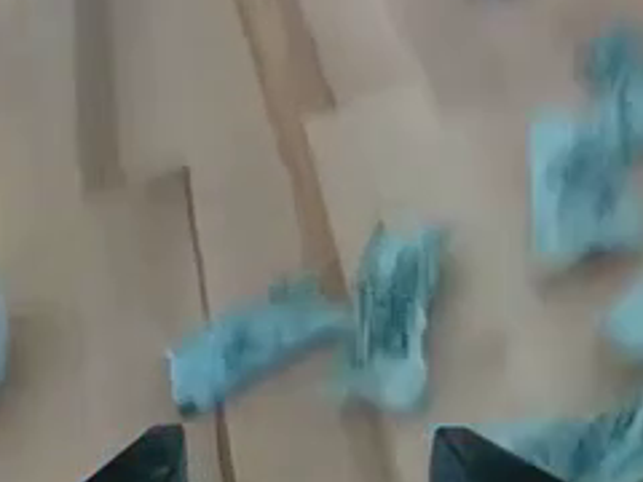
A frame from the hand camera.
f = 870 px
further back: the point at (338, 394) or the point at (553, 33):
point at (553, 33)
the point at (397, 285) depth from viewpoint (millimeters):
247
estimated depth of the point at (81, 70) (millimeters):
366
